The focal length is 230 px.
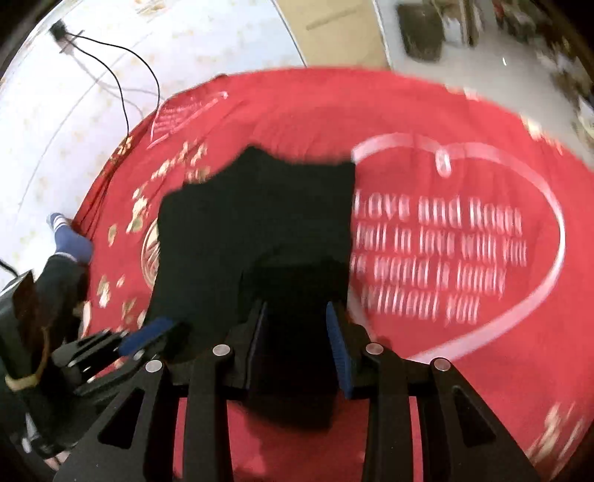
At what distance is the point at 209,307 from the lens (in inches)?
6.40

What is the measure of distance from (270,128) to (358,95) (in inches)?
4.71

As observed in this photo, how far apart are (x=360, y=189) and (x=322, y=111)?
127mm

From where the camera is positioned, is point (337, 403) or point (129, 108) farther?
point (129, 108)

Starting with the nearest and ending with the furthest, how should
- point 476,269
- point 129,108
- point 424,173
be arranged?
point 476,269, point 424,173, point 129,108

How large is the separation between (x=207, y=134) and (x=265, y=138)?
0.134 m

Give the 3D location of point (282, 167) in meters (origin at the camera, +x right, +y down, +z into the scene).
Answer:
(-0.011, -0.069, 0.184)

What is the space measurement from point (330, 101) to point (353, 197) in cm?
16.2

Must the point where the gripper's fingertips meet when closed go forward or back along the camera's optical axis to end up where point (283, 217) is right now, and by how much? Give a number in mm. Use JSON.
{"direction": "forward", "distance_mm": 36}

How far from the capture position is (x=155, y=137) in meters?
0.408

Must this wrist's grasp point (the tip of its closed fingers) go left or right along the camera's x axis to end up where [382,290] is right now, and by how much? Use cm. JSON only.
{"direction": "right", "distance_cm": 5.6}

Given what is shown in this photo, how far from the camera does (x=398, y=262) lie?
142 mm

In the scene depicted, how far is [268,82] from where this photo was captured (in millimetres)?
353

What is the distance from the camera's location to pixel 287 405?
11.9 cm

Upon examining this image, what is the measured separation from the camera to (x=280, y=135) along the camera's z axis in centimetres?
23.4

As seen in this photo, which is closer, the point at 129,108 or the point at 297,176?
the point at 297,176

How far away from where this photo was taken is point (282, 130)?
237 millimetres

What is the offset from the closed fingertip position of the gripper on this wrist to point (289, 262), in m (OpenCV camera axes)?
(-0.005, -0.028, 0.018)

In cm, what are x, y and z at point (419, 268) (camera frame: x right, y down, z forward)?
(8.2, 1.2, 13.5)

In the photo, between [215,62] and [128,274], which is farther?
[215,62]

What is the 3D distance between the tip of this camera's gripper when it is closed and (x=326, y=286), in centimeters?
2.3

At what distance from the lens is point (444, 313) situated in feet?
0.384

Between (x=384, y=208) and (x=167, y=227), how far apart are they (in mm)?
201

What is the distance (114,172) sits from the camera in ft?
1.407

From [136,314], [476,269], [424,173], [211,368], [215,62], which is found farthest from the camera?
[215,62]

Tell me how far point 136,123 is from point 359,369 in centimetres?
69.2

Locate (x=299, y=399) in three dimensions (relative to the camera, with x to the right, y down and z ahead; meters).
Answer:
(0.003, 0.092, 0.118)
